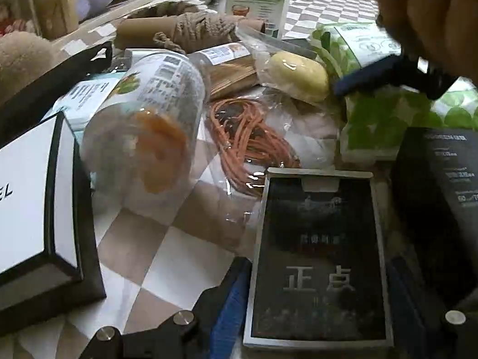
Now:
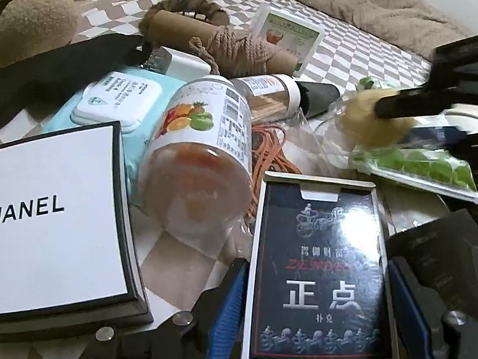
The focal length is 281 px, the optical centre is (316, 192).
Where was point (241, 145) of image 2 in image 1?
[170, 98]
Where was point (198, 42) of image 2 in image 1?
[162, 36]
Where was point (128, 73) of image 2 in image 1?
[94, 79]
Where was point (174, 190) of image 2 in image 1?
[116, 160]
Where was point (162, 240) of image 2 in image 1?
[122, 217]
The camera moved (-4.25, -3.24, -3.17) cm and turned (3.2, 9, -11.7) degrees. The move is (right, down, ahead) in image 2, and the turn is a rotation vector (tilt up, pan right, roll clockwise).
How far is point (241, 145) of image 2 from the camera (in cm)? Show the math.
Match in image 1: (170, 98)
Lens distortion: too large to triangulate
Depth ≈ 15.1 cm
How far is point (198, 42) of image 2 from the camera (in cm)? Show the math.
Match in image 1: (162, 36)
Lens distortion: too large to triangulate
Depth ≈ 26.3 cm
